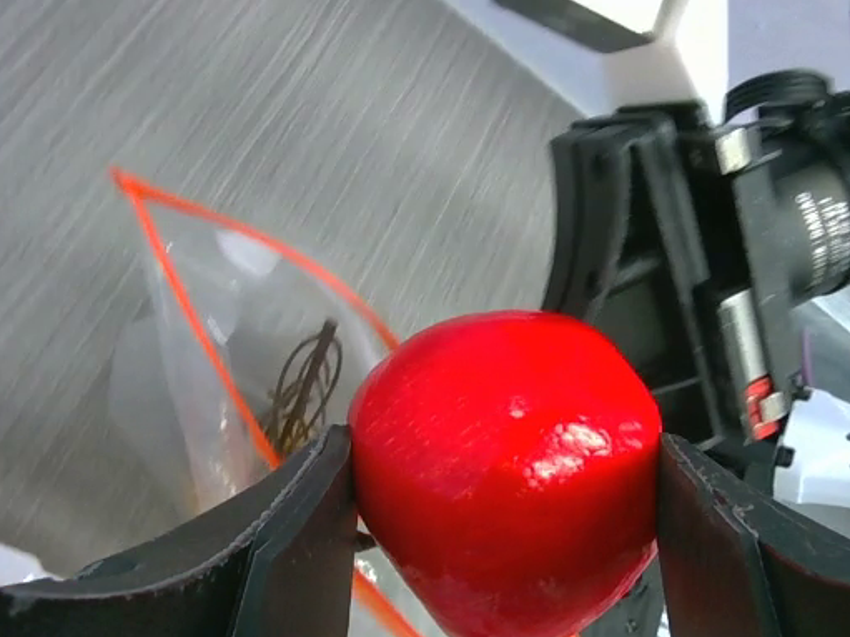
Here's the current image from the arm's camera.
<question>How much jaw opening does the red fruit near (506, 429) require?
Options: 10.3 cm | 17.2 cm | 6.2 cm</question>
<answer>6.2 cm</answer>
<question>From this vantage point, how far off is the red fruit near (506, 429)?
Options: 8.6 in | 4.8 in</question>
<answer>4.8 in</answer>
